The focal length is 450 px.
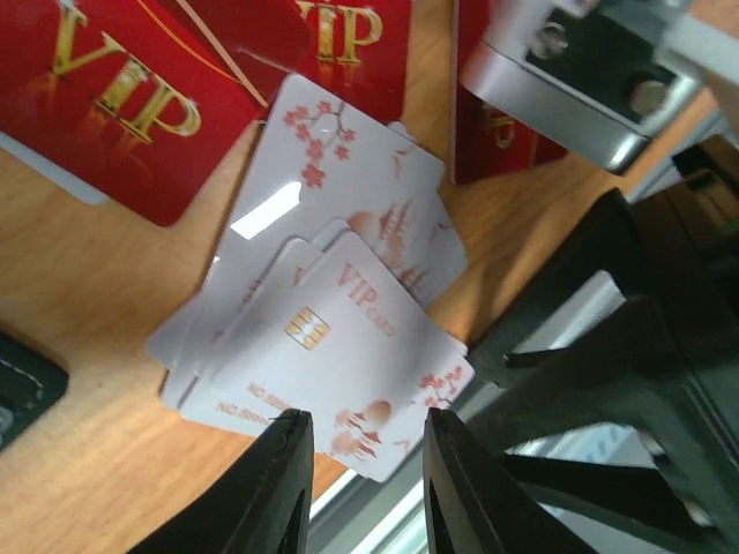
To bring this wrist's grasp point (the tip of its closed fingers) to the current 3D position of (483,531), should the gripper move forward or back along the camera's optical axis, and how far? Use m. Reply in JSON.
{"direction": "back", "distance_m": 0.040}

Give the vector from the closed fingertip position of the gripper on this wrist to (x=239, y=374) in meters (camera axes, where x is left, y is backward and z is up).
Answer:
(0.033, -0.022, 0.008)

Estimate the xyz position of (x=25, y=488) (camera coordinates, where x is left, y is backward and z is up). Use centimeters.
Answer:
(7.7, -10.1, -4.9)

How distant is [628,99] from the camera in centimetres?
8.0

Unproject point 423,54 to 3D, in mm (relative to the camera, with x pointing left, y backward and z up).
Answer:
(-15, -116, 57)

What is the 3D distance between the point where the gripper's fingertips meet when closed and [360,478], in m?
0.095

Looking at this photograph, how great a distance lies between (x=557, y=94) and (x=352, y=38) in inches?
1.89

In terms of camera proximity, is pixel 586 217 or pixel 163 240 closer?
pixel 163 240

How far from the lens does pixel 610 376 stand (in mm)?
84

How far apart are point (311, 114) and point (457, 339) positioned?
0.319ft

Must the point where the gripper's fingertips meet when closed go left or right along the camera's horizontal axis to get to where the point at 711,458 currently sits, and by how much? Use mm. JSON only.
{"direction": "right", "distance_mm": 62}

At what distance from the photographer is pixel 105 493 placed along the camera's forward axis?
112mm

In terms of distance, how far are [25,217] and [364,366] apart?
9.3 cm

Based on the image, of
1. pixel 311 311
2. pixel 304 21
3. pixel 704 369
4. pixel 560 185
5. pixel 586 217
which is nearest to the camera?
pixel 704 369

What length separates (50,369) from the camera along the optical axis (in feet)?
0.303

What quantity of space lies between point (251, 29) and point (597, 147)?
0.073 m

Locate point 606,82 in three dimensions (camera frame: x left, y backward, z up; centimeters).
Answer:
(-4.3, -7.9, 3.4)

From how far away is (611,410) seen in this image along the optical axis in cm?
8.8

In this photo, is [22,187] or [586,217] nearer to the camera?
[22,187]

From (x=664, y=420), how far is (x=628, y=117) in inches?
2.18

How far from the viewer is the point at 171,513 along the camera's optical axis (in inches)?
4.91

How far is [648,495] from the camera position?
108 mm

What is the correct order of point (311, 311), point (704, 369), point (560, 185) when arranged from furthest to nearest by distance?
point (560, 185) → point (311, 311) → point (704, 369)

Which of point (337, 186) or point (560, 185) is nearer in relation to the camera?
point (337, 186)

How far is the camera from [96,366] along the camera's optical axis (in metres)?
0.100

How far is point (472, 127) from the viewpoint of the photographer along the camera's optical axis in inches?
5.23

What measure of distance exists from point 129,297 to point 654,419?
108 mm
